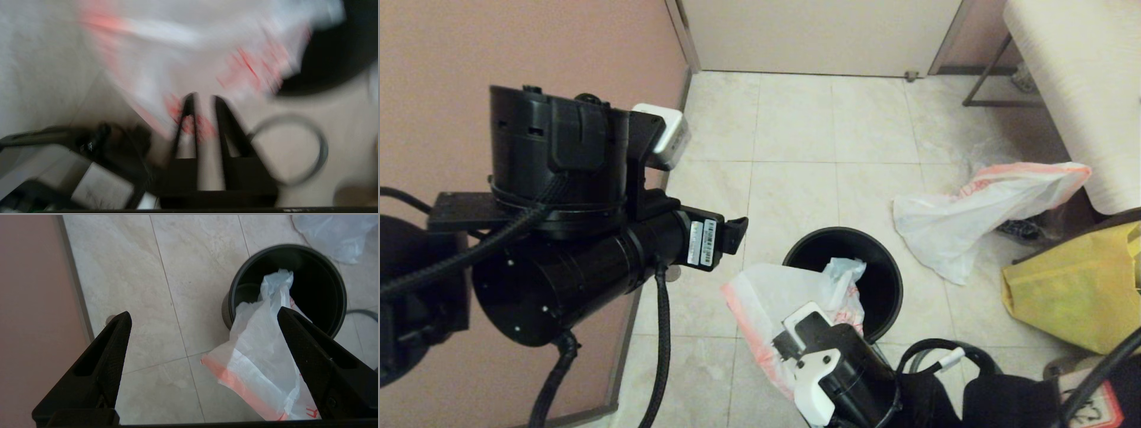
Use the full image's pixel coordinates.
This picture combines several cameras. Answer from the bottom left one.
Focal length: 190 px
[INFO] the spot at pixel <361, 283> ↔ the bin at <342, 294> distance: 43.5 centimeters
[INFO] farther item, the spot at pixel <338, 283> vs the spot at pixel <361, 283>: The spot at pixel <361, 283>
[INFO] the spot at pixel <150, 242> vs the bin at <342, 294> farther: The spot at pixel <150, 242>
